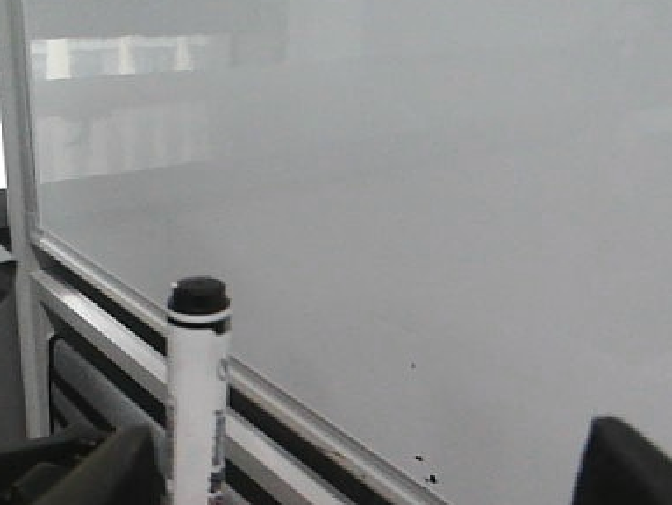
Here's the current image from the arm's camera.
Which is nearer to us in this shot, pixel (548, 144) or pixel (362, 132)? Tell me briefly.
Looks like pixel (548, 144).
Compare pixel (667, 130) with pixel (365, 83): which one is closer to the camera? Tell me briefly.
Pixel (667, 130) is closest.
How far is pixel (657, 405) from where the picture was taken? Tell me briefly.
It's 301 millimeters away.
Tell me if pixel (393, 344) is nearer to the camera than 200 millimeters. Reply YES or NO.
NO
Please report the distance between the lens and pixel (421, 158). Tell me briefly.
About 371 millimeters from the camera.
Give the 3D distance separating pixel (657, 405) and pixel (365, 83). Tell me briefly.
Just about 189 millimeters.
